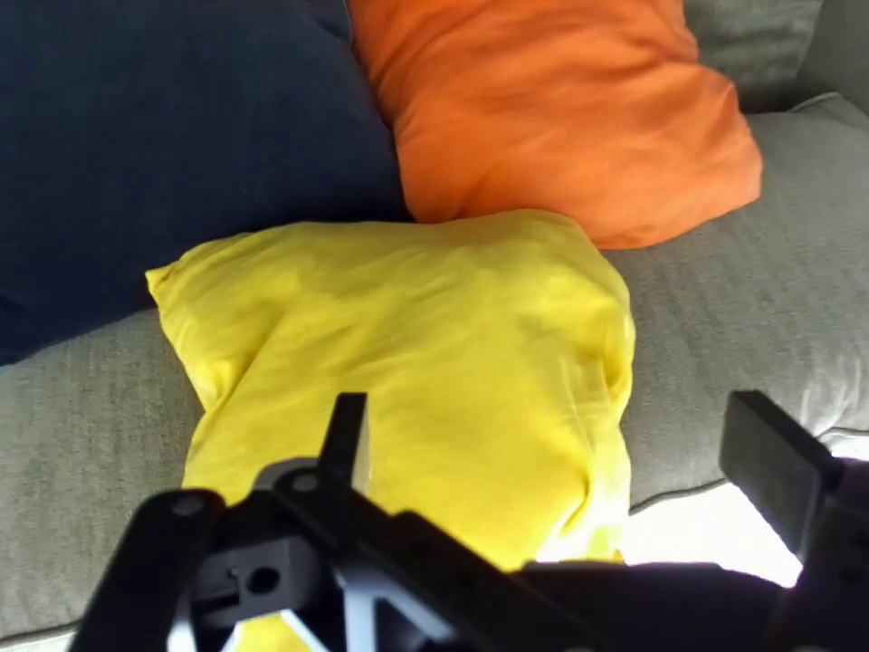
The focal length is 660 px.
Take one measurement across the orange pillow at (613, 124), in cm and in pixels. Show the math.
Actual size ≈ 37.6 cm
Edges: (391, 124), (746, 124)
Size in pixels = 746 − 391 = 355 px
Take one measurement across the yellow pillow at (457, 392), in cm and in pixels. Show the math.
Actual size ≈ 34.2 cm
Edges: (203, 407), (630, 383)
Size in pixels = √((630 − 203)² + (407 − 383)²) = 428 px
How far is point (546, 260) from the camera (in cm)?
51.4
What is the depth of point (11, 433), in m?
0.564
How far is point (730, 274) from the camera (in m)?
0.725
